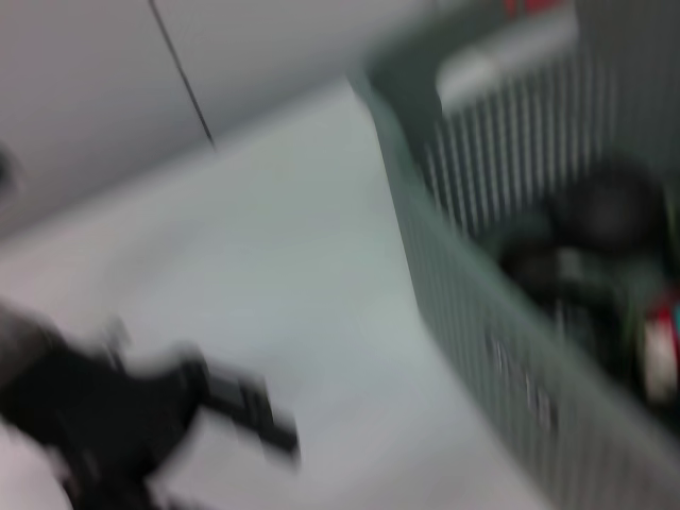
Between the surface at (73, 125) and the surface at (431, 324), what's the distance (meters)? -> Best guess: 0.49 m.
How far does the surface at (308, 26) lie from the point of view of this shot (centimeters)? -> Close to 73 cm.
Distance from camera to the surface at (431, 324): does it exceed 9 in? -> yes
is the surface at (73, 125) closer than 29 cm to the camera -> no
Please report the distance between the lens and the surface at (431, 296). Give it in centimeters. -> About 40 cm from the camera.
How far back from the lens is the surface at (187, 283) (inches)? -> I'd estimate 22 in.
